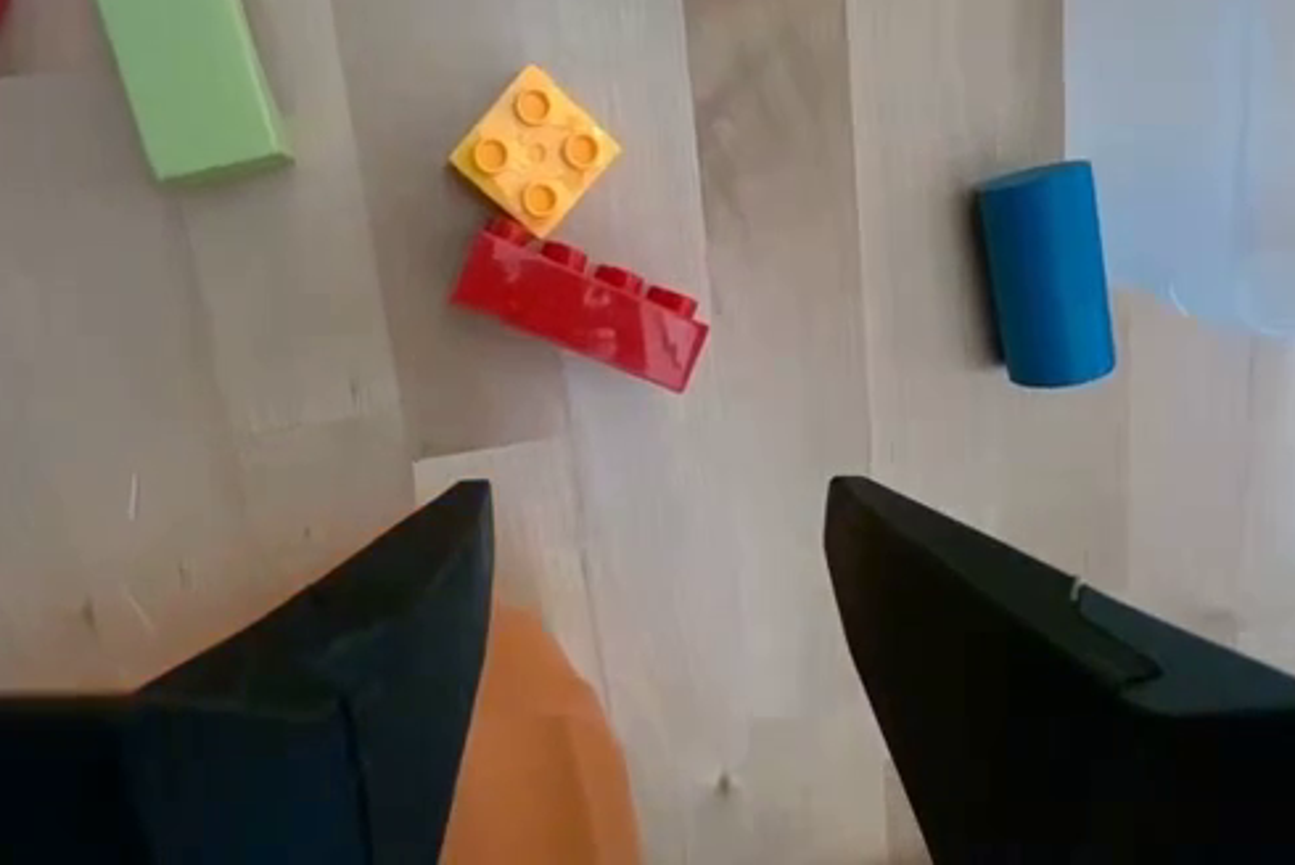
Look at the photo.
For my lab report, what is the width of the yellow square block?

3.2 cm

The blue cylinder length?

6.3 cm

